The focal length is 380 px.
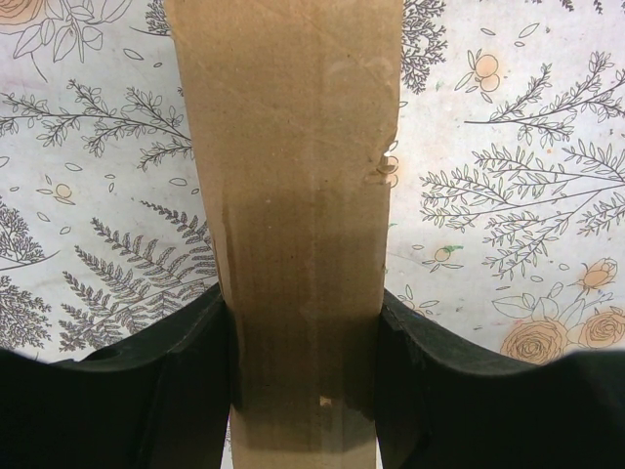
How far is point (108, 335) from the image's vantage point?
223 mm

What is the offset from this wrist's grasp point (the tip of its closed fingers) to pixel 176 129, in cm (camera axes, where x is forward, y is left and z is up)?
(3.2, 6.0, 6.9)

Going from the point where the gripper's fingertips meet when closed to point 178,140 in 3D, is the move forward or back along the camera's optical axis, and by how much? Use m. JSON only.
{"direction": "forward", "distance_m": 0.034}

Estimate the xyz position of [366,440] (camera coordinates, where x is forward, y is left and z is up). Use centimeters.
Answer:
(12.3, -2.0, -6.5)

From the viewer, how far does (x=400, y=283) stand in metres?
0.212

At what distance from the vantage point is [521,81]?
0.574 feet

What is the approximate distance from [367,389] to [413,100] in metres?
0.130

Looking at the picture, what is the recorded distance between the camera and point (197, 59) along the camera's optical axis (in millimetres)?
86

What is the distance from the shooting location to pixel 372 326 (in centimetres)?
10.7

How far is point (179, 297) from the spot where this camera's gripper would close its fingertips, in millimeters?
96

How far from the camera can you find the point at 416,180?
7.53 inches

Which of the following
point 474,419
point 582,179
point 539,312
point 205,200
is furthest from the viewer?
point 539,312

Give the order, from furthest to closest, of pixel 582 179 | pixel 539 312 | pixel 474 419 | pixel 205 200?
pixel 539 312 → pixel 582 179 → pixel 205 200 → pixel 474 419

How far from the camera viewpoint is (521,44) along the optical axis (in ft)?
0.555

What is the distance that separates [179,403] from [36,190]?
17.3cm

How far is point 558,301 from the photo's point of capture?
0.714 ft

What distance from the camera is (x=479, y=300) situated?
0.217 metres

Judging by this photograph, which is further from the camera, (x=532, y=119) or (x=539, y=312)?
(x=539, y=312)

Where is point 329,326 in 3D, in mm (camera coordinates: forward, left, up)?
(106, -7, -25)

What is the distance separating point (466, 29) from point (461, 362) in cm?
15.7

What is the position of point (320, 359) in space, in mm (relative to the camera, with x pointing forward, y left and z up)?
(111, -5, -35)

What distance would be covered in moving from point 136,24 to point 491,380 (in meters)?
0.189

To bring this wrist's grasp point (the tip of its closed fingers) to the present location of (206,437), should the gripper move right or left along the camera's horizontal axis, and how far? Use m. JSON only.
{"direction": "left", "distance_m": 0.022}

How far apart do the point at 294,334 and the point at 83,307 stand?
0.538 ft

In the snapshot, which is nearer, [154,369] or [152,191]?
[154,369]

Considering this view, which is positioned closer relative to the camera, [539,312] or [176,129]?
[176,129]

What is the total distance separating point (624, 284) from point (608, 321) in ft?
0.081
